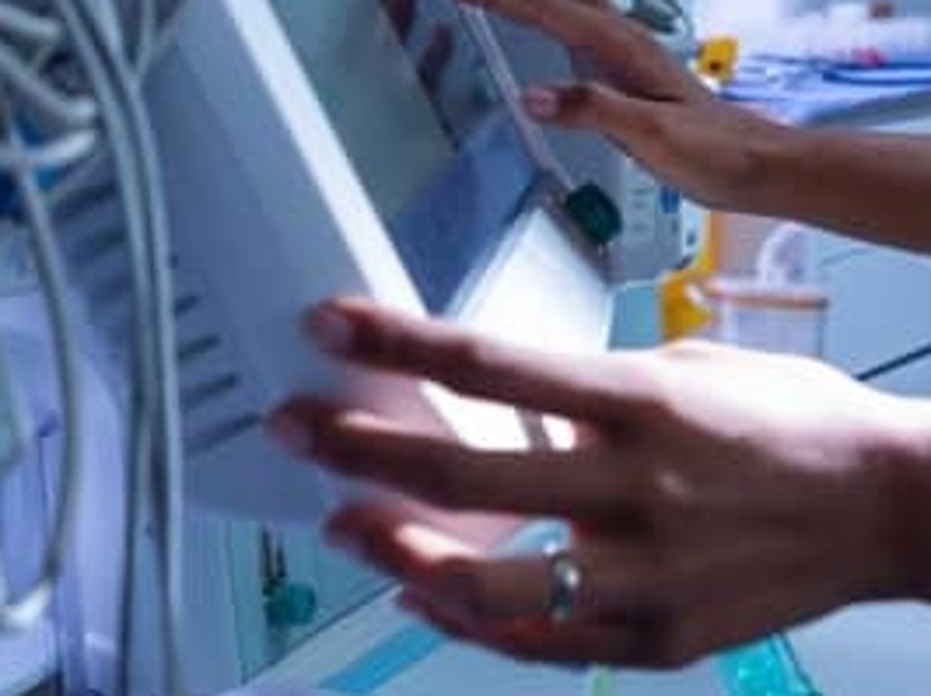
Q: How far is the medical equipment module at (x=267, y=1) located from the plastic container at (x=771, y=299)? Give it in inches. Round it.
A: 26 inches
Q: Please report the distance between the lens and the plastic container at (x=771, y=299). Give it in inches. Round it.
A: 51 inches
Q: Could you estimate how far the medical equipment module at (x=267, y=1) is from the camera? Give it in inches. Round it.
A: 27 inches
Q: what's the real distance the spot at pixel (x=817, y=578) to the spot at pixel (x=806, y=180)
Give it in inches. Round it.
A: 13 inches
Q: what is distance of the spot at pixel (x=817, y=578) to the camera
Give it in inches. Round it.
A: 25 inches
